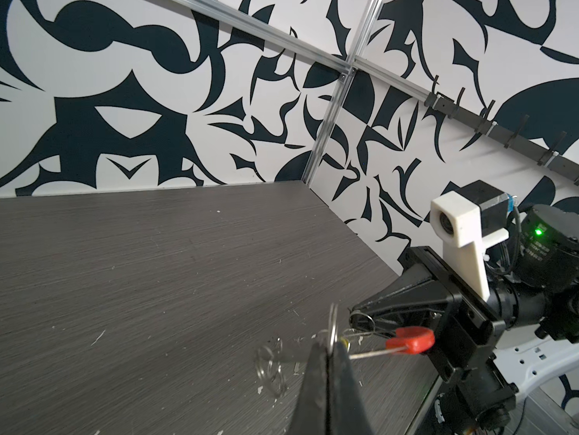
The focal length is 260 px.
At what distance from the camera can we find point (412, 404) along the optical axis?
1.520ft

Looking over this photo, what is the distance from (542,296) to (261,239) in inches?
22.26

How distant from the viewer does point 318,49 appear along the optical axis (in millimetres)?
747

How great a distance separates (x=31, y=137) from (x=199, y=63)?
340 millimetres

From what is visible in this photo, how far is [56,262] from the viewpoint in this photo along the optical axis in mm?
489

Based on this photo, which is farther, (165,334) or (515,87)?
(515,87)

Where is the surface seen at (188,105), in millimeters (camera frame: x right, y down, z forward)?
(-241, -259, 675)

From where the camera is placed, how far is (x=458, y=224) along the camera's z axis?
0.557 feet

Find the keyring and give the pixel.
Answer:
(367, 354)

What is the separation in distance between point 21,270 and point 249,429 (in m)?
0.411

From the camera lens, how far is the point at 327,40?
77.2cm

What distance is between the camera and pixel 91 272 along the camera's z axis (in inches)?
19.39

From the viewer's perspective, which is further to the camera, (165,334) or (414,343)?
(165,334)

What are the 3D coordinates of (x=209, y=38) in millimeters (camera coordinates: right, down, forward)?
(-175, -381, 612)

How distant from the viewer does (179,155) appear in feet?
2.407

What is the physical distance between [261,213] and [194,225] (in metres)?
0.193

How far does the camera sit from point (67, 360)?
390mm
